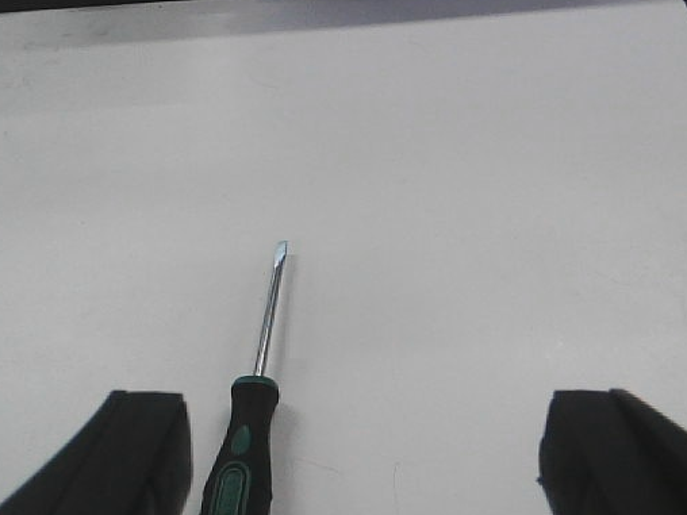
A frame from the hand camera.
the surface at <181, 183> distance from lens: 48.4cm.
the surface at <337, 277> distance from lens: 41.6cm.
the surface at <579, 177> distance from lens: 44.6cm.
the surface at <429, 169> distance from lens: 46.7cm.
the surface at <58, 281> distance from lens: 43.8cm.
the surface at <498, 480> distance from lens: 32.7cm.
